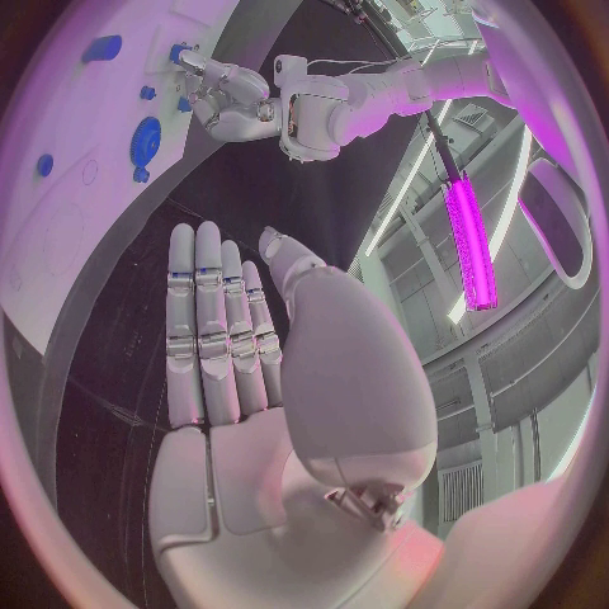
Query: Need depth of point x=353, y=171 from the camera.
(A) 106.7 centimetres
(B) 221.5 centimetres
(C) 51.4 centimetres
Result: (A) 106.7 centimetres
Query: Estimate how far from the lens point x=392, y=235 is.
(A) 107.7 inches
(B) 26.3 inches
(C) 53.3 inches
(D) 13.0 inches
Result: (A) 107.7 inches
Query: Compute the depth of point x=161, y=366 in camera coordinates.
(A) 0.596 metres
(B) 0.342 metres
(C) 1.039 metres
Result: (A) 0.596 metres
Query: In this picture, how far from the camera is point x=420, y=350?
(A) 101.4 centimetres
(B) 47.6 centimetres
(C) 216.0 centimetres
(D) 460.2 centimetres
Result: (C) 216.0 centimetres
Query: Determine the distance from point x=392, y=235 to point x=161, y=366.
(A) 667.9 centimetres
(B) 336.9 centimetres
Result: (B) 336.9 centimetres
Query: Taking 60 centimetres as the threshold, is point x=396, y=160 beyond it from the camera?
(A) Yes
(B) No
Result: (A) Yes
